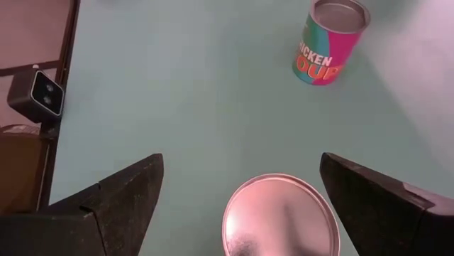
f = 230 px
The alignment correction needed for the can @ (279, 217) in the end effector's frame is 2 cm to the right and 5 cm down.
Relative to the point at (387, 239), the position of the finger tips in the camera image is higher.
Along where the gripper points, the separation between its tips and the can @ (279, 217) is 2 cm.
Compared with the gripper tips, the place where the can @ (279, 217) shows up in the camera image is lower.
